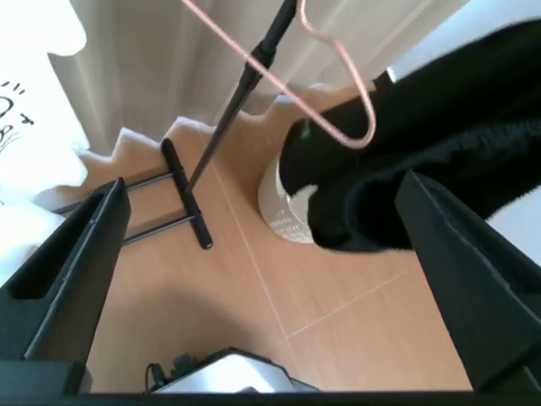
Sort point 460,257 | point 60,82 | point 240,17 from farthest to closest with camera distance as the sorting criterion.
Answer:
point 240,17
point 60,82
point 460,257

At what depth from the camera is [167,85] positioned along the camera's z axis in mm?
881

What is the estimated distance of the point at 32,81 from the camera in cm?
43.9

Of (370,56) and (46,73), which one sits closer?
(46,73)

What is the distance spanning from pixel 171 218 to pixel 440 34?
3.706 feet

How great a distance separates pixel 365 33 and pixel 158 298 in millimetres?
1064

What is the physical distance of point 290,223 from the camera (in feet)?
3.562

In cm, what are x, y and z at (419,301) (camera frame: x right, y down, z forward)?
(57.8, 38.3, 145.8)

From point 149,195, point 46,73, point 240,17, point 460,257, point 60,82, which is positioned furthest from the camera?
point 149,195

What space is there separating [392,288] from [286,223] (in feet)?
1.950

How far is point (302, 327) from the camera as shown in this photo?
127.6 cm

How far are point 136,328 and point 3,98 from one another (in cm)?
84.3

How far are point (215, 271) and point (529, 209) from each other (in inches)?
41.03

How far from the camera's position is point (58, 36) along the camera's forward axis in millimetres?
468

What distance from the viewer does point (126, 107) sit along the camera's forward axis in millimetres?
1035

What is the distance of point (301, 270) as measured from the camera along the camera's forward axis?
4.339 ft

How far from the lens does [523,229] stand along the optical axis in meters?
1.287

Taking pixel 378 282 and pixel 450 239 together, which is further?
pixel 378 282

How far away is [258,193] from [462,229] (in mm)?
1188

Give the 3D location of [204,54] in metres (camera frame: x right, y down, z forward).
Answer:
(-0.163, -0.372, 0.913)

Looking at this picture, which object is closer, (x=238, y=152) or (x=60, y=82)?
(x=60, y=82)

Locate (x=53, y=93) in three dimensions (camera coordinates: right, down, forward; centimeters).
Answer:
(-32.7, -16.7, 53.0)

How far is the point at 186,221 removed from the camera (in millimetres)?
1214
